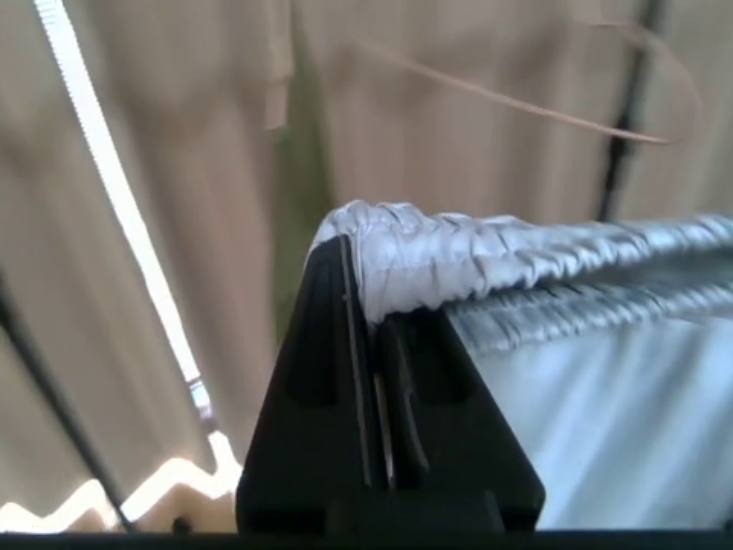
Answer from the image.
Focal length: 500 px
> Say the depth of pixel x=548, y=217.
Pixel x=548, y=217 sits about 1041 mm away.
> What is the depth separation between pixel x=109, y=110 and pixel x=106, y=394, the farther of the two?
Estimated 276 mm.
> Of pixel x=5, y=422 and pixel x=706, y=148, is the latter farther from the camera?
yes
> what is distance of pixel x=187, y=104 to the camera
Roughly 689 mm from the viewpoint.
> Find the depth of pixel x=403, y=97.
Estimated at 797 mm.
